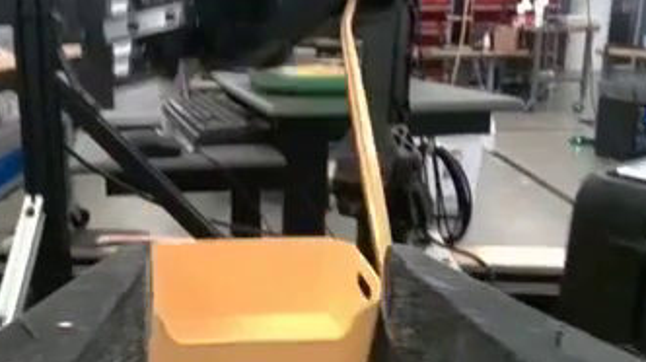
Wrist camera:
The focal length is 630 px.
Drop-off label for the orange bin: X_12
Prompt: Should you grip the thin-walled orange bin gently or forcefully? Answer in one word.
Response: Gently

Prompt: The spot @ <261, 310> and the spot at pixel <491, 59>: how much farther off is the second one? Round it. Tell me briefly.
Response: Looks like 186 in.

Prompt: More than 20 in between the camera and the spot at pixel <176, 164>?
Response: Yes.

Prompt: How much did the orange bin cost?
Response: I can't tell the orange bin's price from a photo.

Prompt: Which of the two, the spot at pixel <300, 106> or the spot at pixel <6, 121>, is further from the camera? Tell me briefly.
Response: The spot at pixel <6, 121>, by depth.

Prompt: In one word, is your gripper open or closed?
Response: Open

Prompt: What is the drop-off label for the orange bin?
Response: It's X_12.

